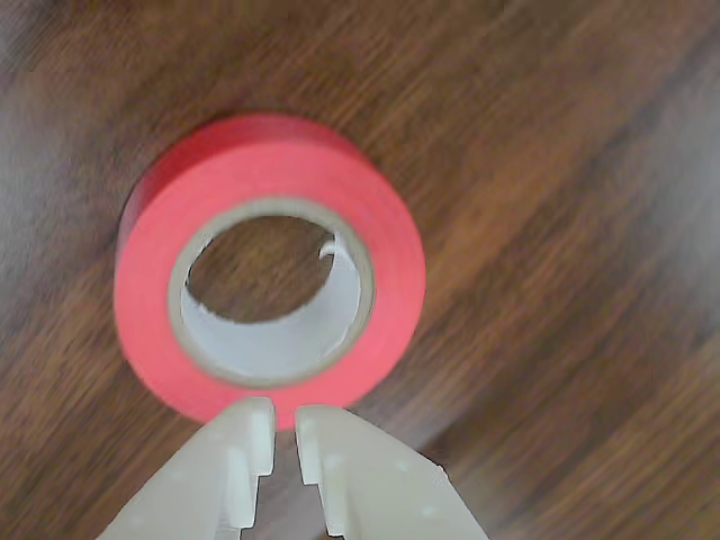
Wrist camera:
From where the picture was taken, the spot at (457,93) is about 17 cm away.
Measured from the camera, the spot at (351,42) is 15 cm away.
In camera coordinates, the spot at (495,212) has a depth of 19 cm.
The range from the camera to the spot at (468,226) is 19 cm.
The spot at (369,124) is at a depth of 16 cm.
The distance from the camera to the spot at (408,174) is 18 cm.
